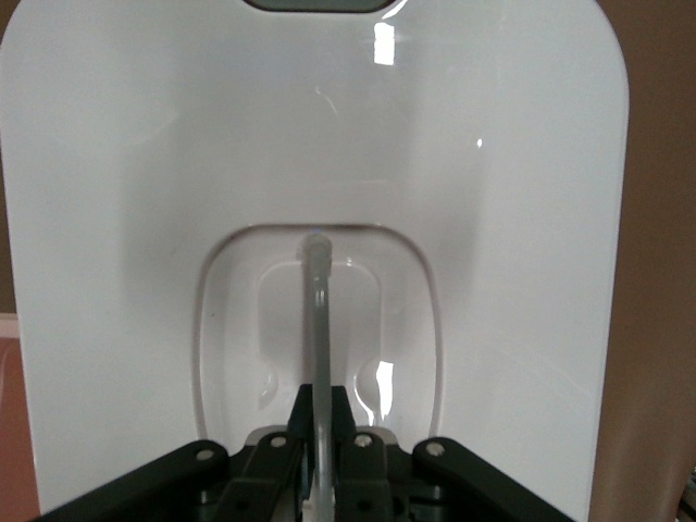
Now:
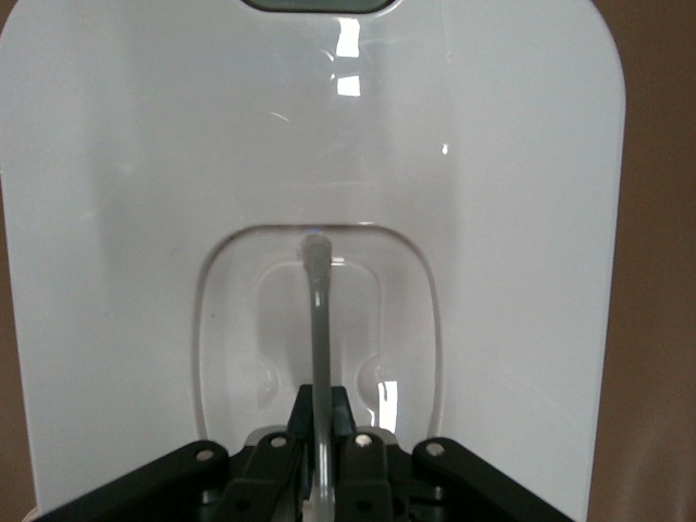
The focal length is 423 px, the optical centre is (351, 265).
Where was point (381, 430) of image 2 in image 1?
moved
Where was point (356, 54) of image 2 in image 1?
out of view
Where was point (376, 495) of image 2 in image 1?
on the gripper
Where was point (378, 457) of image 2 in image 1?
on the gripper
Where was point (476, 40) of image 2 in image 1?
out of view
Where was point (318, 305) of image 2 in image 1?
moved
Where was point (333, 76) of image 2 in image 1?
out of view
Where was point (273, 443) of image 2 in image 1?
on the gripper
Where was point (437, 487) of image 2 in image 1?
on the gripper
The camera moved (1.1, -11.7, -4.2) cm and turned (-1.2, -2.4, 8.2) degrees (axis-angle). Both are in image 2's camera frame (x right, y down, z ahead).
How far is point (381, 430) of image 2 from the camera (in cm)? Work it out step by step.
Same point in image 1: it moved, so can't triangulate
Depth ≈ 13.1 cm
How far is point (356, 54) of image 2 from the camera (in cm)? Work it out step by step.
Same point in image 1: out of view, so can't triangulate
Depth ≈ 14.5 cm
